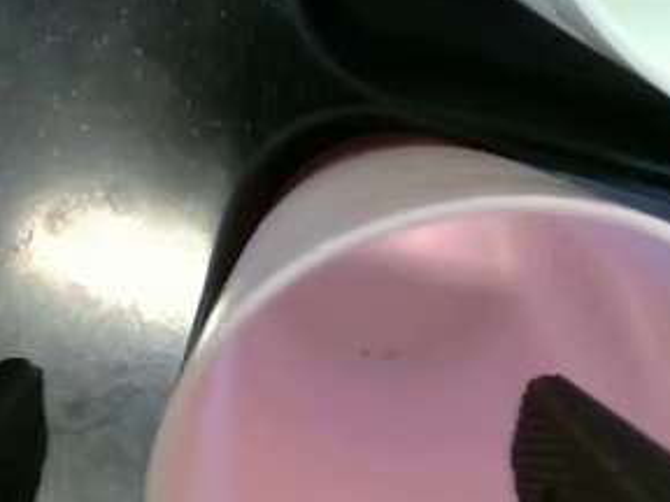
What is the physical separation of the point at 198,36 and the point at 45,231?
0.054 metres

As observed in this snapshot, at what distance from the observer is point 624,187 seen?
160mm

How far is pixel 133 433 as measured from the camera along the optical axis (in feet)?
0.570

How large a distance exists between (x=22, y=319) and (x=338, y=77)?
0.287ft

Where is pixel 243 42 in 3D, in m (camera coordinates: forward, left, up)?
(0.148, 0.019, 0.042)

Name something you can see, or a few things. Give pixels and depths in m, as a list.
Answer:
- pink cup (445,373): 0.167 m

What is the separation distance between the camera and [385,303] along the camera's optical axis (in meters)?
0.167

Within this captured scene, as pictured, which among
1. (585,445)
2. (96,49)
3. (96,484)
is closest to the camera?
(585,445)

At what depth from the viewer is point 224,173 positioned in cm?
15.6

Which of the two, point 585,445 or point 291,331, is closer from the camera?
point 585,445

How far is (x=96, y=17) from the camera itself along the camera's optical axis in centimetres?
14.4

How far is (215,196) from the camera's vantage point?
0.157m

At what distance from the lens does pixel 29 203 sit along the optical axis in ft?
0.508

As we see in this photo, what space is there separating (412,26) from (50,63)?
7.4 cm

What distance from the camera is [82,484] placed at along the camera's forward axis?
0.581 ft

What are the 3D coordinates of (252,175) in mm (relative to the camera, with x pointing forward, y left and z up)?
(156, 18, 16)

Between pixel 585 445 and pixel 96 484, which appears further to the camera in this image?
pixel 96 484

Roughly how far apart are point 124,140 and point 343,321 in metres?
0.061
